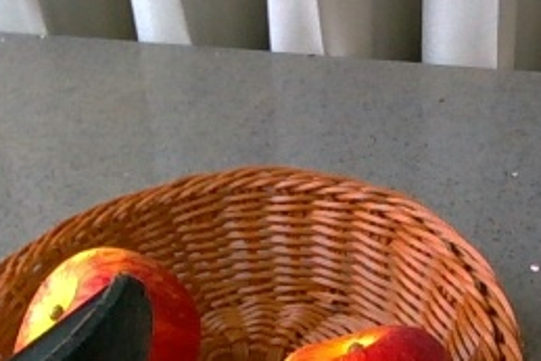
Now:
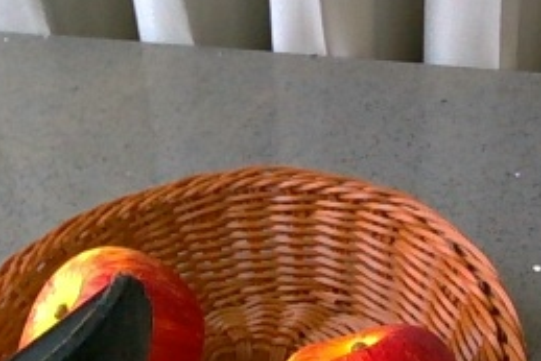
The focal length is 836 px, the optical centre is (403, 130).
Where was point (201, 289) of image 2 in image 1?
[198, 289]
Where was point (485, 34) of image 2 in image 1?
[483, 33]
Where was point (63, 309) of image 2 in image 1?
[59, 311]
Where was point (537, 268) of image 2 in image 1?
[535, 267]
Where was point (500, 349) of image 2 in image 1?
[497, 350]
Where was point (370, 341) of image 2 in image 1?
[367, 341]
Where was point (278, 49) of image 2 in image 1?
[276, 48]
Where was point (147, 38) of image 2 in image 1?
[144, 38]
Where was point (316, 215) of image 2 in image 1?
[313, 216]
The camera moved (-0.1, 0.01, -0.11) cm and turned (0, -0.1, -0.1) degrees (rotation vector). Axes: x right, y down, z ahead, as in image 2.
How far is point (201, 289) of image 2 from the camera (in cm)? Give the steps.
Same point in image 1: (198, 289)
Lens distortion: small
Corrected for the turn = (198, 289) rotated by (0, 0.1, 0.1) degrees = (199, 289)
Shift in x = 199 − 201 = -2 px, too small to triangulate
Depth ≈ 42.9 cm
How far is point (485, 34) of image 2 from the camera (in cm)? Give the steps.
Same point in image 1: (483, 33)
Lens distortion: small
Corrected for the turn = (483, 33) rotated by (0, 0.1, 0.1) degrees = (485, 33)
Shift in y = 33 − 34 = -1 px, too small to triangulate
Depth ≈ 67.3 cm
